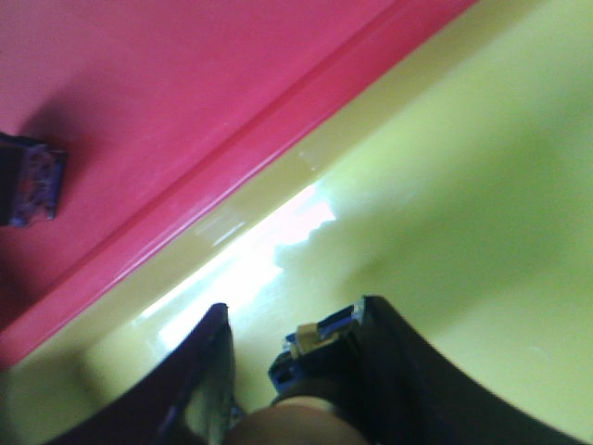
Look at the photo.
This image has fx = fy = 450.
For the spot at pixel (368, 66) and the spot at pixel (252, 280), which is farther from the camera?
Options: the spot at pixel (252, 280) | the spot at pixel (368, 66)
the spot at pixel (252, 280)
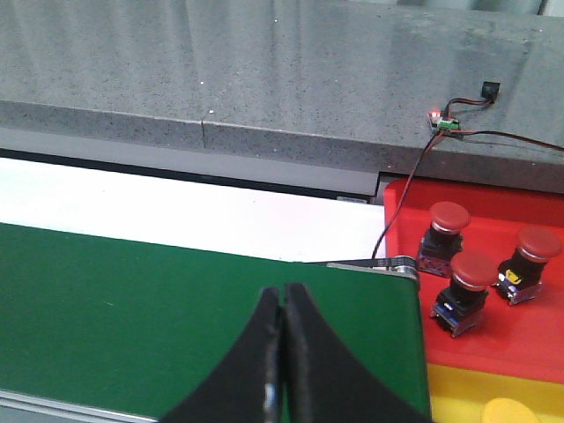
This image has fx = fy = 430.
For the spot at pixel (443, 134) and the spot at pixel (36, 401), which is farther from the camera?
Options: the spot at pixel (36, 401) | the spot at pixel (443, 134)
the spot at pixel (443, 134)
